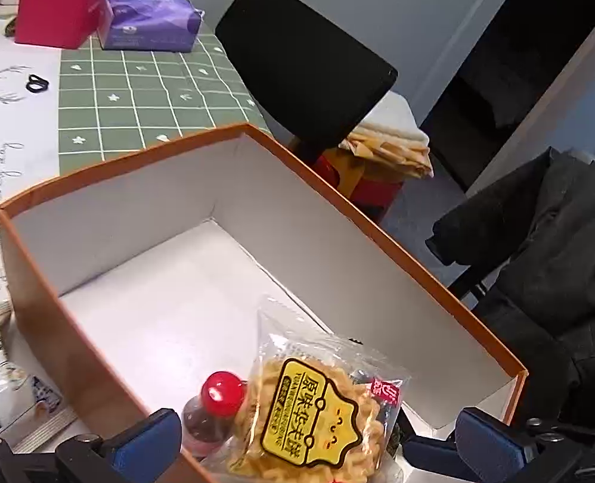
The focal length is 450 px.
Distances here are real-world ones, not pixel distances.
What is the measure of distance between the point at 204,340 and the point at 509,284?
1.611 ft

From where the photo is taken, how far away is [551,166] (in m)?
0.684

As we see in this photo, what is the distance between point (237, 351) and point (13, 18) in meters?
0.672

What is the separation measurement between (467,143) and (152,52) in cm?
263.1

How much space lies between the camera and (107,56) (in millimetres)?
594

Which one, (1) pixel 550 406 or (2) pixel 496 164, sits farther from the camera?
(2) pixel 496 164

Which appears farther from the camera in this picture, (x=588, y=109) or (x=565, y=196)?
(x=588, y=109)

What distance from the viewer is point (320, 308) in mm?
383

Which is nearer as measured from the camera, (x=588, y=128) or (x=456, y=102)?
(x=588, y=128)

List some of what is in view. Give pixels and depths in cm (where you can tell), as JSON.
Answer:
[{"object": "waffle packet", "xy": [316, 432]}, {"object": "dark jacket", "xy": [590, 290], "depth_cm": 55.0}, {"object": "orange box", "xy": [36, 278], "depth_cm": 19.1}, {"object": "red cap", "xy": [220, 403], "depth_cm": 20.1}, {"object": "black chair", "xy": [310, 58], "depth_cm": 68.8}]

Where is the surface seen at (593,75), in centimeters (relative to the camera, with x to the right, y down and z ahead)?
(144.4, -89.8, 175.9)

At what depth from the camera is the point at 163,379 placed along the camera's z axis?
0.972ft

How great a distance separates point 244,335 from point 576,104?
88.49 inches

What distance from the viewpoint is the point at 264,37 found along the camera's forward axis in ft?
2.440

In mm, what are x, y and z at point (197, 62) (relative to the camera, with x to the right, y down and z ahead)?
(-162, -293, 667)

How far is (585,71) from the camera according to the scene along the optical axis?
70.13 inches

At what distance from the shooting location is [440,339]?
31.6 centimetres

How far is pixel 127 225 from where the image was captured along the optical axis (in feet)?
1.057
